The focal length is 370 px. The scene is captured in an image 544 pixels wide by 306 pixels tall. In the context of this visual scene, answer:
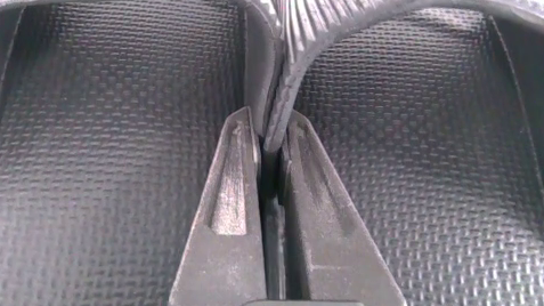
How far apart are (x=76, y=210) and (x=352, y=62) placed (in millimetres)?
132

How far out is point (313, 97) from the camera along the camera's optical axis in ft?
0.53

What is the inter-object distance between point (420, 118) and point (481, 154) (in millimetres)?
29

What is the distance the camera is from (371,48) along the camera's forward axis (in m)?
0.17

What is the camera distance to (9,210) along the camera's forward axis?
0.13 metres

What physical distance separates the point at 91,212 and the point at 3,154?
0.04 m

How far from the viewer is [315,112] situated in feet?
0.52

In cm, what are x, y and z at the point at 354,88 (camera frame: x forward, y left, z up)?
(16.7, -3.6, 2.9)

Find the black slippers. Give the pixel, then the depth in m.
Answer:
(106, 142), 0.144 m

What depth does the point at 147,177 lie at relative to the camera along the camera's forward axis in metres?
0.14

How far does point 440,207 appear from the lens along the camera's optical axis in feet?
0.51

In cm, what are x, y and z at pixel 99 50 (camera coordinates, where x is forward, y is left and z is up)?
(15.7, 7.6, 4.5)

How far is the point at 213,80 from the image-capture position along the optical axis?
15.9 centimetres

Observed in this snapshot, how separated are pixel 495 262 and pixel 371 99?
7.9cm

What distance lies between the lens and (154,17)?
167 millimetres
